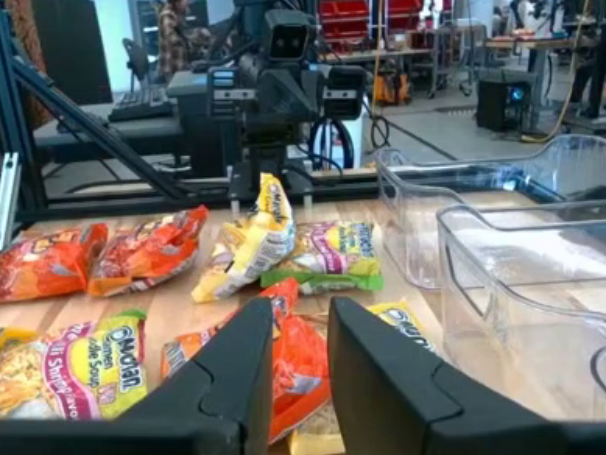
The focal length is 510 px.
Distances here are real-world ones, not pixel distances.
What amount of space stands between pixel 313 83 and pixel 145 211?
36.7 cm

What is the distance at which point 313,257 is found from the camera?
0.489 m

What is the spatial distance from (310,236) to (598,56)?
4.863 meters

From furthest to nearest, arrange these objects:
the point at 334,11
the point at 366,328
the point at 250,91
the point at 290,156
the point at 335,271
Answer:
the point at 334,11
the point at 290,156
the point at 250,91
the point at 335,271
the point at 366,328

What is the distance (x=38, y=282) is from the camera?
0.481 metres

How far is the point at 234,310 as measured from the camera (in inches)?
17.85

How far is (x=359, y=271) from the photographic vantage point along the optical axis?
485 mm

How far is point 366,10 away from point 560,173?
448.7cm

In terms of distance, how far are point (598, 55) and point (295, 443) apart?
16.716 ft

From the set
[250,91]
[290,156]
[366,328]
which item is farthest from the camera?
[290,156]

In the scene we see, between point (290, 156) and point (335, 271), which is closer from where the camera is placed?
point (335, 271)

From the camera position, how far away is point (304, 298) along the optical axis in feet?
1.538

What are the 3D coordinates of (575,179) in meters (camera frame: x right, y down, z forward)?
(0.335, -0.059, 0.654)

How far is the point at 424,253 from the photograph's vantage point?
1.757 feet

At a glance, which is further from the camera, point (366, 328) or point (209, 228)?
point (209, 228)

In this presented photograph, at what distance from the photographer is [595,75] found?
4.475 metres

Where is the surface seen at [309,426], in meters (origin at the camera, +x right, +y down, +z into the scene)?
(0.003, 0.114, 0.287)

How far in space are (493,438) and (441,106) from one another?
5428 mm

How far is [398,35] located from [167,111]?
405.6cm

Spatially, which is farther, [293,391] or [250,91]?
[250,91]

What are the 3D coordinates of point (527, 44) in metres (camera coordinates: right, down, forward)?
(1.969, -1.620, 4.641)

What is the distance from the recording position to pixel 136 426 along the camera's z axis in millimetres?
34

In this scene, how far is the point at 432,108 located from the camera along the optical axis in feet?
16.900
